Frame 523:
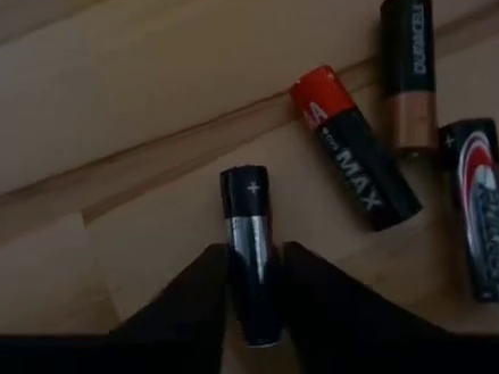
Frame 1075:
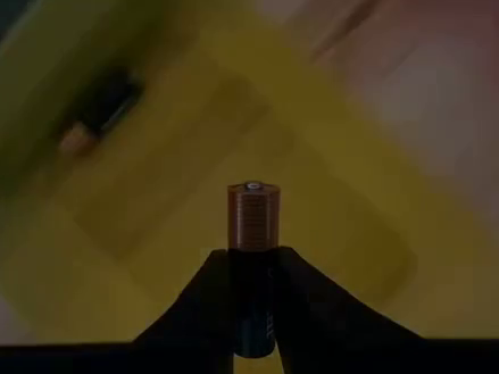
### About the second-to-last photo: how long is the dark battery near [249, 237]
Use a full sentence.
Tip to tip, the dark battery near [249, 237] measures about 4.6 centimeters.

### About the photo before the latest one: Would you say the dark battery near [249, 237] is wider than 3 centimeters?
no

